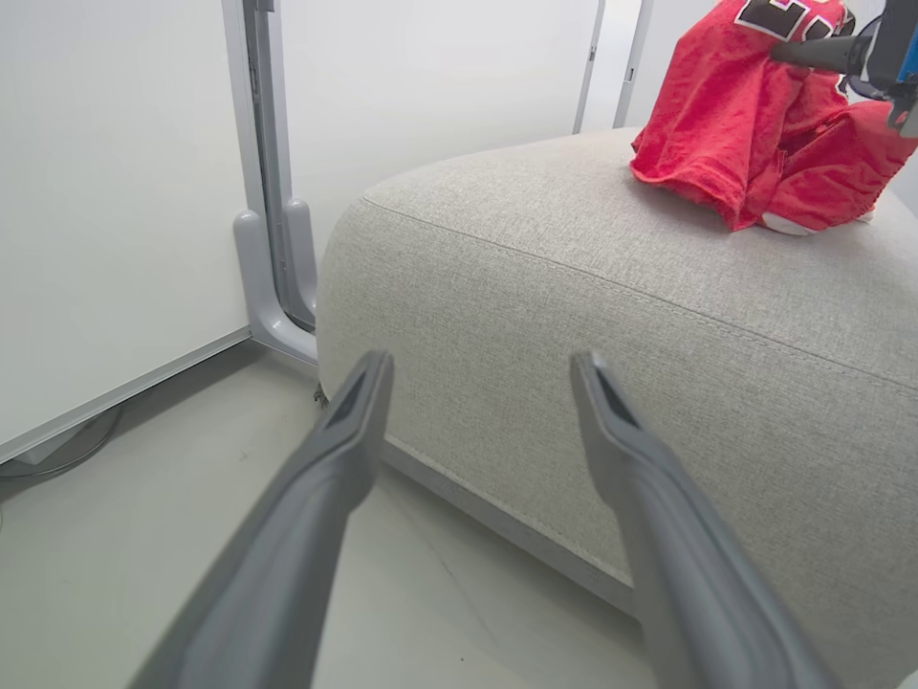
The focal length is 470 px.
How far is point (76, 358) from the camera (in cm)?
47.8
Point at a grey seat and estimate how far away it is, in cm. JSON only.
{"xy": [649, 317], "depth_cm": 29.2}
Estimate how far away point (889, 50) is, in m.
0.249
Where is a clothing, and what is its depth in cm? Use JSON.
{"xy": [746, 123], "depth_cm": 32.6}
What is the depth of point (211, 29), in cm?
48.4
